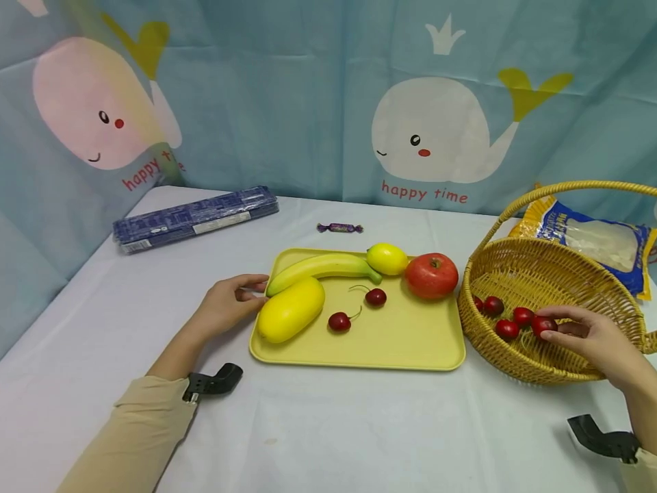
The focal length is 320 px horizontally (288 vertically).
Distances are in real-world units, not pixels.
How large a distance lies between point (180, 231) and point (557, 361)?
0.65 m

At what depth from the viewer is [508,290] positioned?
502mm

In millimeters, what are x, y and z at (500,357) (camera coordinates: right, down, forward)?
(233, 168, 403)

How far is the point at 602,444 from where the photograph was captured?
309mm

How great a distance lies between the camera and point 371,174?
64.3 cm

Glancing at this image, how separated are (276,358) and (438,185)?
0.46 meters

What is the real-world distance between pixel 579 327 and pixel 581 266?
149 millimetres

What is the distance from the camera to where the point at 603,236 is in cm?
52.3

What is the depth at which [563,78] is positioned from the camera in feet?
1.43

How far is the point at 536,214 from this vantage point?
0.57 meters

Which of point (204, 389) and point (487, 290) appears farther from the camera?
point (487, 290)

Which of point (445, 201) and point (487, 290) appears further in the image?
point (445, 201)

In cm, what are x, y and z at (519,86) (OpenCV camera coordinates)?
(28.9, -27.1, 44.7)

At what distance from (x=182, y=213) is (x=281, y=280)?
237 mm

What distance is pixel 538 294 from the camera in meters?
0.50

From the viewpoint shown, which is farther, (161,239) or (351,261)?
(161,239)

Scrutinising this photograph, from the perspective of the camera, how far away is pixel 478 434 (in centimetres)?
37.6

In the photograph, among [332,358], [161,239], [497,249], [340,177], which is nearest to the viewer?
[332,358]

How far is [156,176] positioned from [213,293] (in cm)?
40.4

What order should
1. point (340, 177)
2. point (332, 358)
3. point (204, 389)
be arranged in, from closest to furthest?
point (204, 389) → point (332, 358) → point (340, 177)

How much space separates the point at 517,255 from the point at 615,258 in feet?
0.58

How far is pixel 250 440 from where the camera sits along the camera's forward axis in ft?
1.26

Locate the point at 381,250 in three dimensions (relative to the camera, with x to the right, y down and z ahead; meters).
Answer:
(0.091, 0.008, 0.529)
